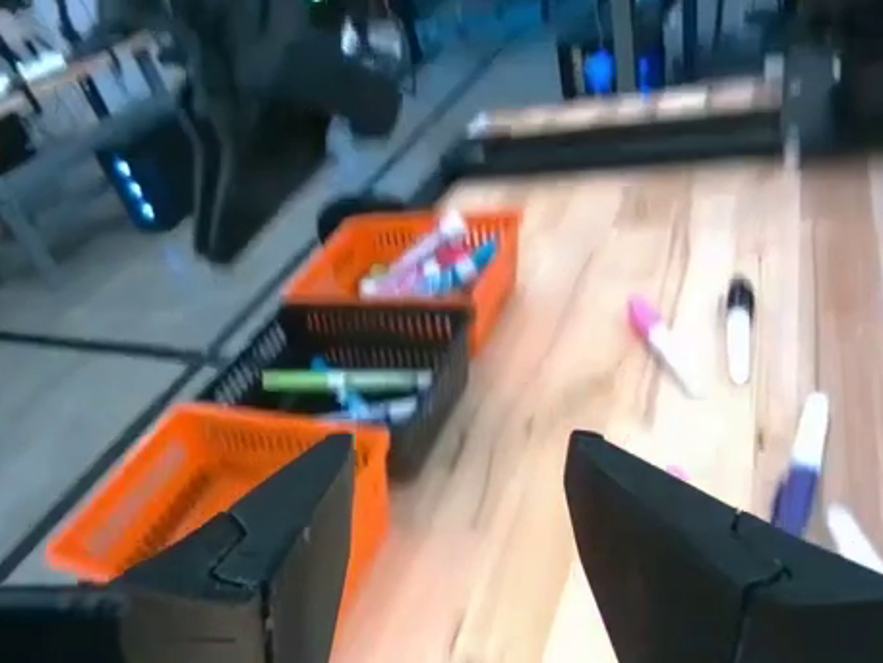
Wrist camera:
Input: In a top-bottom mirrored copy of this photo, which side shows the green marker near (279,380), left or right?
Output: Left
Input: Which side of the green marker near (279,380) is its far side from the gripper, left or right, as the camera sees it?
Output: Left
